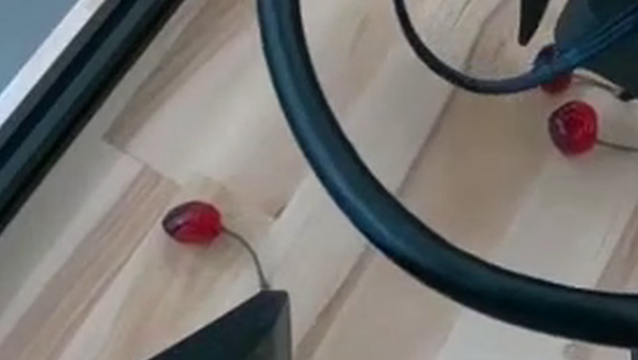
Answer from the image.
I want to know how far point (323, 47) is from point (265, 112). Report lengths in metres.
About 0.042 metres.
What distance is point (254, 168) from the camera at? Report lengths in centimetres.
About 33.8 centimetres.
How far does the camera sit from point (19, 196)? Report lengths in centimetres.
About 33.6 centimetres.
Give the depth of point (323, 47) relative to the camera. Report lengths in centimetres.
About 35.5 centimetres.
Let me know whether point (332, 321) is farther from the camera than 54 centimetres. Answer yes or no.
No.
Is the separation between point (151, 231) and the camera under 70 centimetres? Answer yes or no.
Yes.
